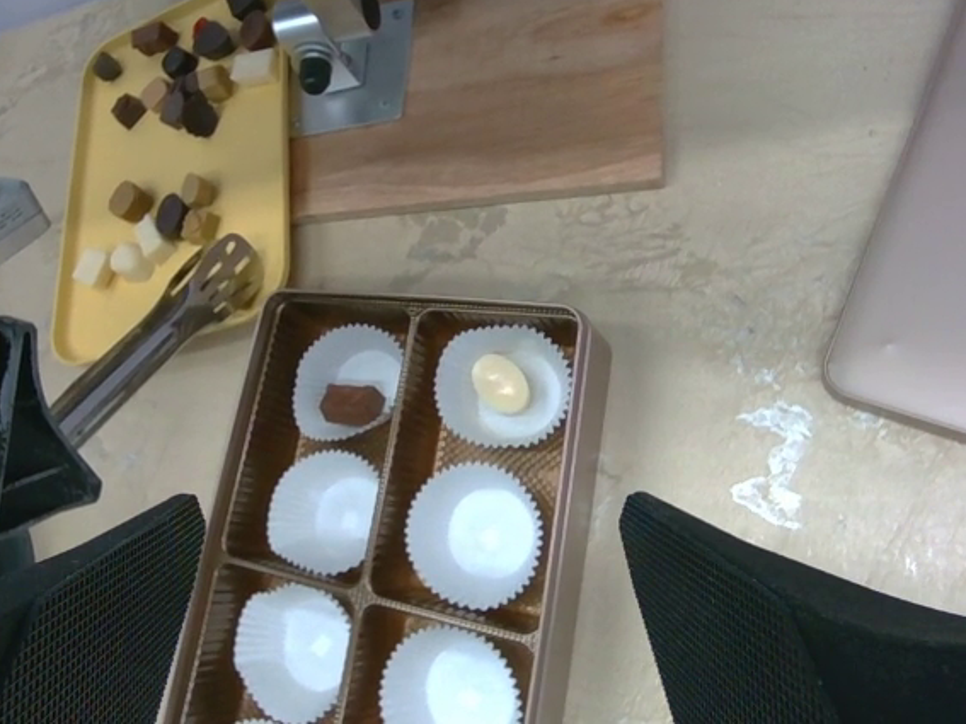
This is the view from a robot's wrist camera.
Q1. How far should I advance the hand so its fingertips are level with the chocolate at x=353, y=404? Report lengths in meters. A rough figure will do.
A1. 0.21 meters

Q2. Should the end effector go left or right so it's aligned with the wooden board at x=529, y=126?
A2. right

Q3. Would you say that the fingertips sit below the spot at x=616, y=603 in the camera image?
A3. no

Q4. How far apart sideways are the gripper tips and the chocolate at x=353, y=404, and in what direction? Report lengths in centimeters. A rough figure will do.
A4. left: 4 centimeters

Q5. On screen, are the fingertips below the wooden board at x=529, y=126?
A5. yes

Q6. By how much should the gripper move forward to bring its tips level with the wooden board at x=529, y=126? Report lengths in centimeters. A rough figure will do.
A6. 34 centimeters

